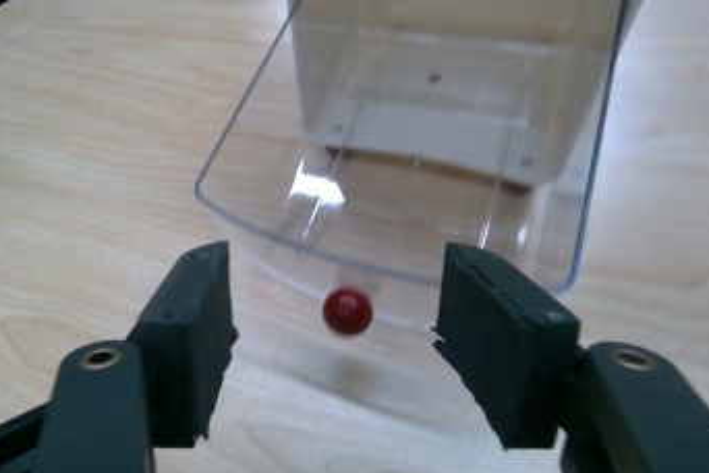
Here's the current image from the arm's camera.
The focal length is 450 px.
Input: Estimate depth: the small red ball knob. Roughly is fine.
Output: 14 centimetres or so.
